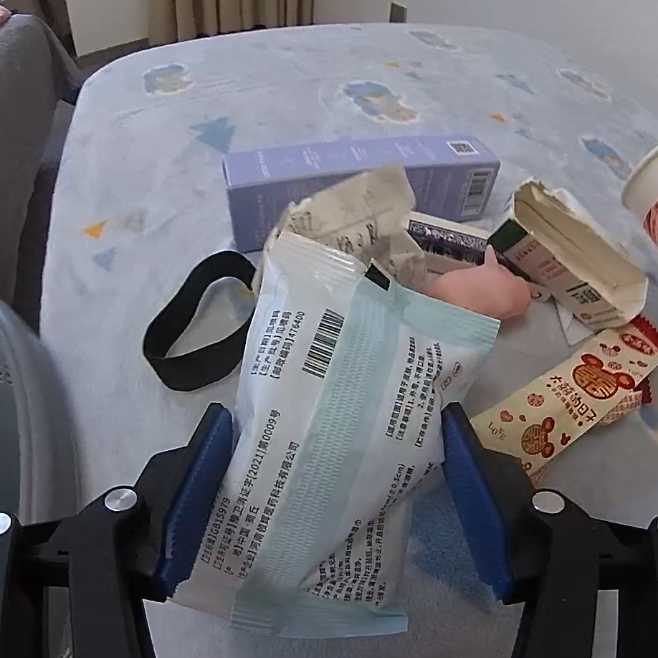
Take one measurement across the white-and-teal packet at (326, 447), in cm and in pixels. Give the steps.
True span: about 5.0 cm
Edge pixels: (236, 419), (427, 478)
Apparent span = sqrt((427 - 236)^2 + (478 - 419)^2) = 200 px
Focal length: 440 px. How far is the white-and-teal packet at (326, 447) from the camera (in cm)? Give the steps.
Distance = focal length * true span / apparent span = 440 * 5.0 / 200 = 11.0 cm
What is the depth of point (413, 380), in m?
0.11
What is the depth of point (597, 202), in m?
0.29
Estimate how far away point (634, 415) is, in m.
0.18
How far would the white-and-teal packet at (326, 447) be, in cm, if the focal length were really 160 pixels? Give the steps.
Distance = focal length * true span / apparent span = 160 * 5.0 / 200 = 4.0 cm
